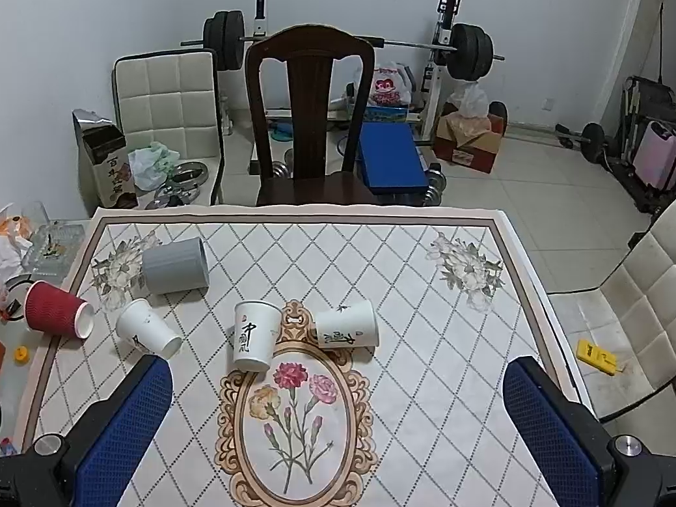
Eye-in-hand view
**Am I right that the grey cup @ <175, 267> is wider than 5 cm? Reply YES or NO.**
YES.

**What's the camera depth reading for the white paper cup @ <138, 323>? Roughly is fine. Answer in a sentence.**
It's 54 cm away.

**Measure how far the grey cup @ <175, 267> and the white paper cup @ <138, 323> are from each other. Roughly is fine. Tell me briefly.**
Roughly 11 cm in a straight line.

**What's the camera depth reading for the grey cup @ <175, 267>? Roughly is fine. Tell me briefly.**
Looks like 61 cm.

